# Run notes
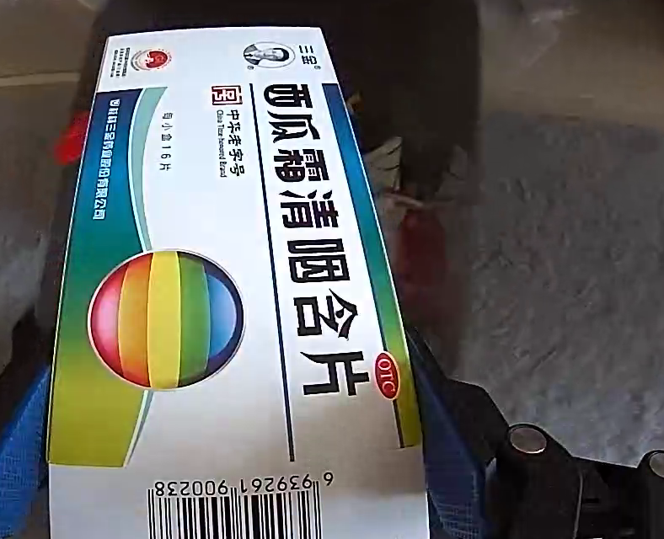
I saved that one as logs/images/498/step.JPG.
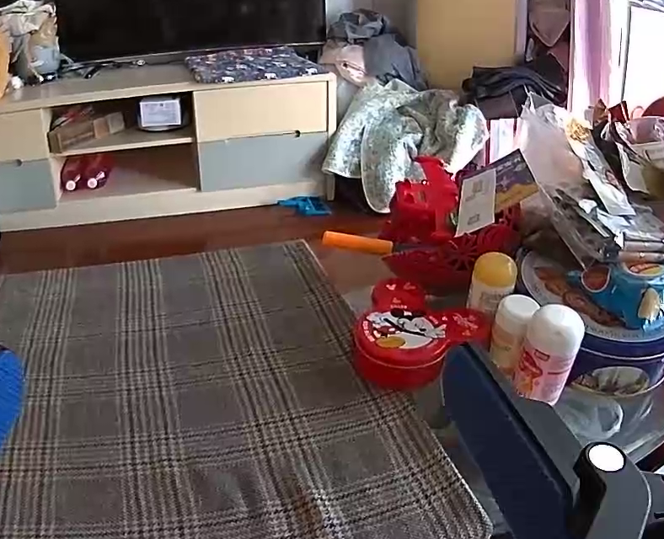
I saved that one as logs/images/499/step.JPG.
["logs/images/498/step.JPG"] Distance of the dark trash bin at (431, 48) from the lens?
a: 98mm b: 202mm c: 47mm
b
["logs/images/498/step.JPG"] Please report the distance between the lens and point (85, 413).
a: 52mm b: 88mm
b
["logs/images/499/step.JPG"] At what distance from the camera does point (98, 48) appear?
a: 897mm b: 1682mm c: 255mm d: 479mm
b
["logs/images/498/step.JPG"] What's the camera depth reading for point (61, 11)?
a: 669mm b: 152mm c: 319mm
c
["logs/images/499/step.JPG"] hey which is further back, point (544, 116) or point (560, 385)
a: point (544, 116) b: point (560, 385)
a
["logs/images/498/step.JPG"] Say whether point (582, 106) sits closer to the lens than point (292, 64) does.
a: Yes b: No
b
